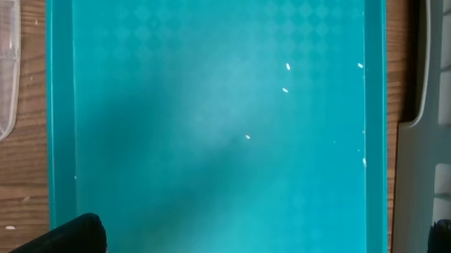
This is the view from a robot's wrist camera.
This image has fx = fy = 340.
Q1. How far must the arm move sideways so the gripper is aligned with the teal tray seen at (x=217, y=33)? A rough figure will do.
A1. 0.05m to the left

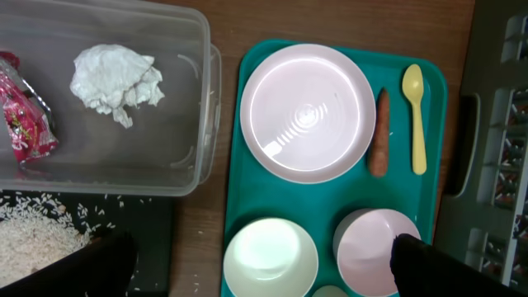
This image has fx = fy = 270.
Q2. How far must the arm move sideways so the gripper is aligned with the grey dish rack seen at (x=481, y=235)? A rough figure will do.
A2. 0.28m to the right

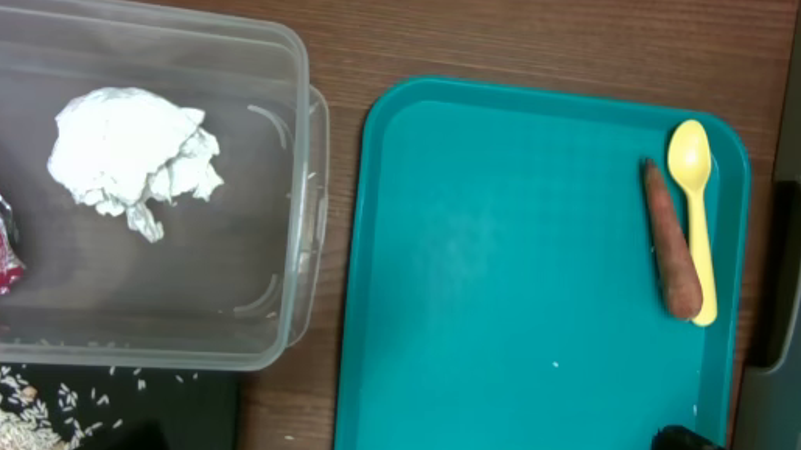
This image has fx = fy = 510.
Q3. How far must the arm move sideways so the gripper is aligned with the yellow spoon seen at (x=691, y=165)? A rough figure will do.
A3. 0.22m to the right

